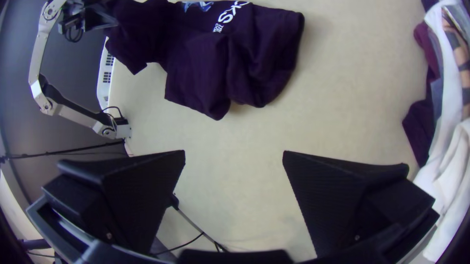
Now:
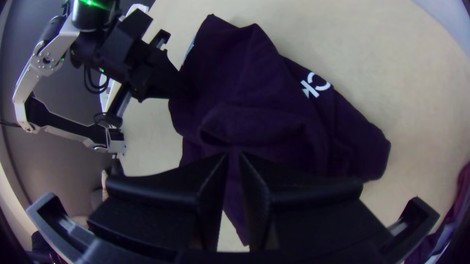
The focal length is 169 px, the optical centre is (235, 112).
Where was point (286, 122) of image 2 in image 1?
[228, 29]
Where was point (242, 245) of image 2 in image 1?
[235, 157]
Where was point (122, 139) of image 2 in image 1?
[126, 123]
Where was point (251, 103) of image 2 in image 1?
[207, 30]
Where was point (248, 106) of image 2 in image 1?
[206, 32]
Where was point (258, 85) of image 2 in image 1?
[209, 19]
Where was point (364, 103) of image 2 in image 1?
[284, 7]
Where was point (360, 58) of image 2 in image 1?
out of view
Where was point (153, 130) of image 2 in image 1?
[150, 97]
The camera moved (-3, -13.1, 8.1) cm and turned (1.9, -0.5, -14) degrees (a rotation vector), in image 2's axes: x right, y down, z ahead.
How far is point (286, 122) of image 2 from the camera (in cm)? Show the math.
Same point in image 1: (228, 29)
Lens distortion: too large to triangulate
Estimated depth ≈ 16.5 cm
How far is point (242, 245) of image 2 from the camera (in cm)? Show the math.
Same point in image 1: (235, 157)
Lens distortion: too large to triangulate
Estimated depth ≈ 21.5 cm
